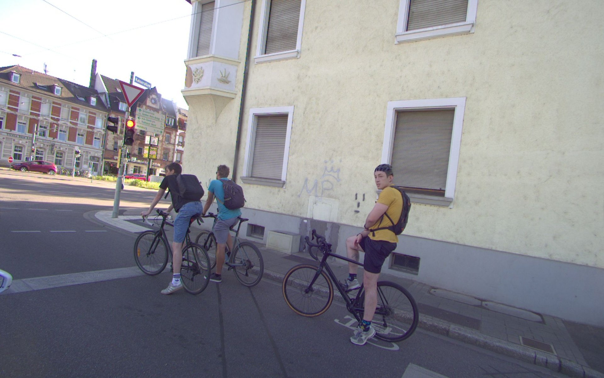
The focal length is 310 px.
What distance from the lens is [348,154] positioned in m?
7.24

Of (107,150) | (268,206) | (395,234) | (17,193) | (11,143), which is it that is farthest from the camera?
(107,150)

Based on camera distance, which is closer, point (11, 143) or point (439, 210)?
point (439, 210)

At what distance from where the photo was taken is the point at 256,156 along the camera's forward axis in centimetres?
890

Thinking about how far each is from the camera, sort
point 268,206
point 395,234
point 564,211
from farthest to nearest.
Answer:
point 268,206 > point 564,211 > point 395,234

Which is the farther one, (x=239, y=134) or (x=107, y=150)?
(x=107, y=150)

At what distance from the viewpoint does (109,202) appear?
15.1m

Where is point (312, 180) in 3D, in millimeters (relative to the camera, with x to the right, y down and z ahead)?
(229, -396, 7741)

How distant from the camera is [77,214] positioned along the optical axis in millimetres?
10274

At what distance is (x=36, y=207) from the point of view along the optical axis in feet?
34.2

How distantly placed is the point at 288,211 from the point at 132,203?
11.6 metres

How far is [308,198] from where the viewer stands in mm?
7774

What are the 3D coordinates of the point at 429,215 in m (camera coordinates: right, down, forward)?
(2.55, 0.35, 6.29)

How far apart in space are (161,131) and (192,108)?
172 cm

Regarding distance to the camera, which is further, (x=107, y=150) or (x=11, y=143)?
(x=107, y=150)

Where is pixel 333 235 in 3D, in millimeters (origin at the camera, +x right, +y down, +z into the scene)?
(716, 847, 7254)

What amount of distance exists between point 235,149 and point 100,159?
185ft

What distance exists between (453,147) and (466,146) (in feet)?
0.72

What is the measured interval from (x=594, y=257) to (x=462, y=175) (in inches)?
90.8

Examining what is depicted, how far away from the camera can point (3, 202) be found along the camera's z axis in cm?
1052

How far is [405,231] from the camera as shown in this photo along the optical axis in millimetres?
3506

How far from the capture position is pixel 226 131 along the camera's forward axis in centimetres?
937

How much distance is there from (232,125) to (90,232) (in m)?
4.56
